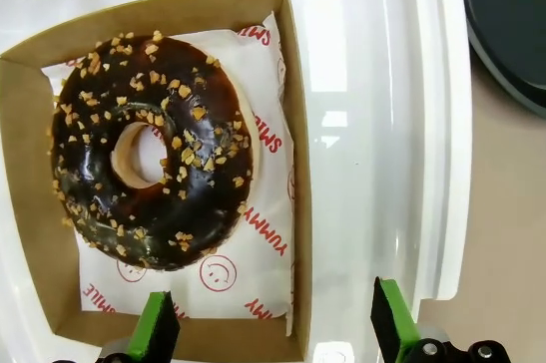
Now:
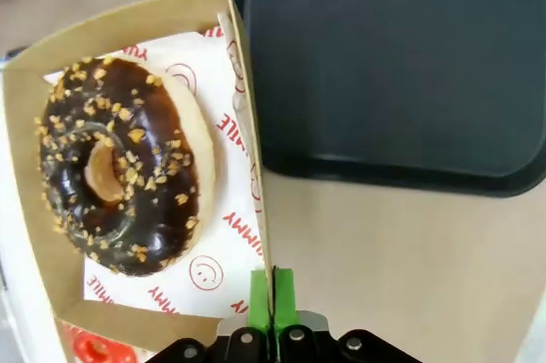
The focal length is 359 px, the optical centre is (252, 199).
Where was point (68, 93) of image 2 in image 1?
moved
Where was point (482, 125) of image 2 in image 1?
out of view
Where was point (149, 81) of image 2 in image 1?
moved
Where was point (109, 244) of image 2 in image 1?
moved
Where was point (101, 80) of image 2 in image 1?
moved
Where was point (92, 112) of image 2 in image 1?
moved
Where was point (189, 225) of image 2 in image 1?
moved
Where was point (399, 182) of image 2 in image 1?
out of view
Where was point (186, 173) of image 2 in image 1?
moved
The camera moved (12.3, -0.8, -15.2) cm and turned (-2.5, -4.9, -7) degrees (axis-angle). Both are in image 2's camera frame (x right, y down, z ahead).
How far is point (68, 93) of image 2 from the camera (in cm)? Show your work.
In image 1: it moved, so can't triangulate
Depth ≈ 14.0 cm
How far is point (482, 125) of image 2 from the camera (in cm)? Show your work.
In image 1: out of view, so can't triangulate
Depth ≈ 22.3 cm
